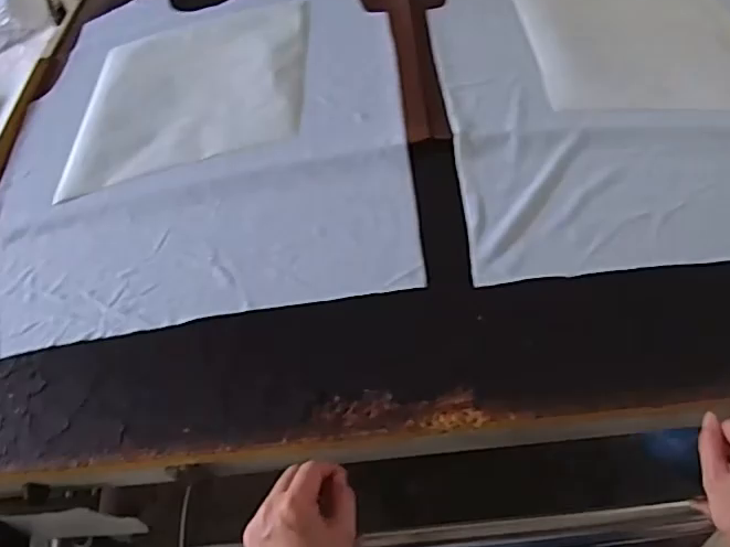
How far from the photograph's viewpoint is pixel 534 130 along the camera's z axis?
733mm

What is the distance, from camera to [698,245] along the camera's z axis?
2.021 feet

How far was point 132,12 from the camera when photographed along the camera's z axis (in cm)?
108.6

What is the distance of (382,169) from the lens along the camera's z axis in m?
0.73

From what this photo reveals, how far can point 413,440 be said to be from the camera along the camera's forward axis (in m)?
0.54

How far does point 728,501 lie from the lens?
1.441 feet

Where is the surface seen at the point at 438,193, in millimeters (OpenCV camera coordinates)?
(74, -84, 699)

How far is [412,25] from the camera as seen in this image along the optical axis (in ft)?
2.93

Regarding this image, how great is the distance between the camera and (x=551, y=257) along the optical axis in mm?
625

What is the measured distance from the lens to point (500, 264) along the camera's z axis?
631 mm
